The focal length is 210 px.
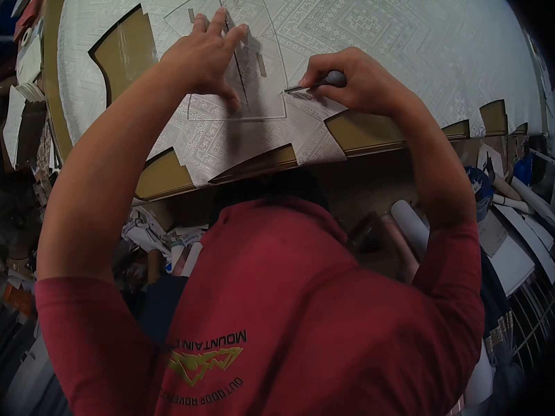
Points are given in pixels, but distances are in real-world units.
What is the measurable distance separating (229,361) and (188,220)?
60.80 inches

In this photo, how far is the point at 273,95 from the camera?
29.9 cm

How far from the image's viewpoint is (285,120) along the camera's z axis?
318mm

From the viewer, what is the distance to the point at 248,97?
299 millimetres

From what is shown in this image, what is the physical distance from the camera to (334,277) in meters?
0.236

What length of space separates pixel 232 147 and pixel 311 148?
132 millimetres

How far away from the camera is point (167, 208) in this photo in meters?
1.486

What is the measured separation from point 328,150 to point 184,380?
0.357m

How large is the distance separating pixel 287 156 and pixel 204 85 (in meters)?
0.177

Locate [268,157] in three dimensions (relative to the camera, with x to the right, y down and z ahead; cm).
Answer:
(-1.4, -8.5, 35.1)

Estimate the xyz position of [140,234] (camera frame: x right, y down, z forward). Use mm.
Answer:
(-1116, 231, 1477)

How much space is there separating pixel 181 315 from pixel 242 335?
73 mm

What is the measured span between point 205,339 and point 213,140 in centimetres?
29.8

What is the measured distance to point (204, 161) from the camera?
0.349 meters

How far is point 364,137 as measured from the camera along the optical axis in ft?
1.098

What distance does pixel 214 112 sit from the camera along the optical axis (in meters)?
0.312

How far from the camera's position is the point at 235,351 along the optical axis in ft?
0.483

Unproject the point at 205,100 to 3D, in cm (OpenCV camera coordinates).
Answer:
(-11.4, -17.8, 30.2)
